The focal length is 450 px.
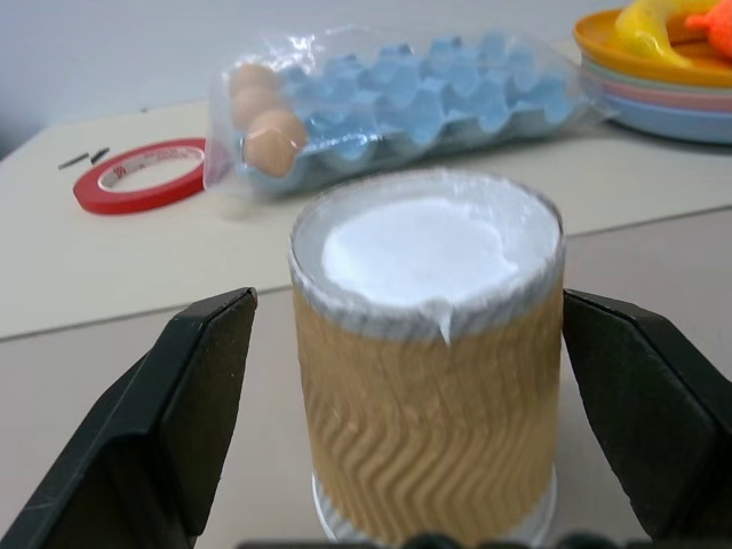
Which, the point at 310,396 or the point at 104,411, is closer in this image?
the point at 104,411

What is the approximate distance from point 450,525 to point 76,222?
323mm

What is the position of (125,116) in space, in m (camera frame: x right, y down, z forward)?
(-0.277, -0.183, 0.515)

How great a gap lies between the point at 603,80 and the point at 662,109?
0.131 feet

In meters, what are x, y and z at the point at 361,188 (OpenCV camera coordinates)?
(-0.001, -0.016, 0.085)

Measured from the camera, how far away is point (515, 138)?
302 millimetres

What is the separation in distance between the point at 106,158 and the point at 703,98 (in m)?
0.449

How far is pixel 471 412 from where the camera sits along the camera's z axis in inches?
3.05

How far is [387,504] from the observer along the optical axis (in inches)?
3.45

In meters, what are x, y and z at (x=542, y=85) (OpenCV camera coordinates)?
(0.118, -0.127, 0.300)

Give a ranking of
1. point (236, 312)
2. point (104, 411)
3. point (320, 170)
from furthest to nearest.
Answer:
point (320, 170) → point (236, 312) → point (104, 411)

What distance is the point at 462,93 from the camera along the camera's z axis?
300 millimetres

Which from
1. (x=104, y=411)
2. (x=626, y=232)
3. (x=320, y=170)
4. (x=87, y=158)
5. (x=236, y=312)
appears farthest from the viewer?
(x=87, y=158)

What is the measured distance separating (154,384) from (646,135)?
1.083ft

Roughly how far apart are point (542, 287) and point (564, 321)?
23 mm

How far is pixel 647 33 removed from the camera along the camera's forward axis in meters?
0.277

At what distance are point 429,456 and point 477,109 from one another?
25.7 cm

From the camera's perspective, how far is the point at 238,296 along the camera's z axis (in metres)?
0.092

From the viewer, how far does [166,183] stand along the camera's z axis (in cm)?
31.5

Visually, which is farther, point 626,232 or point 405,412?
point 626,232

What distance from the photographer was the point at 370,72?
0.331 meters

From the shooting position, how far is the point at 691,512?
0.062m

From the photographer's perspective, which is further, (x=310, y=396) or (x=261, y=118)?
(x=261, y=118)
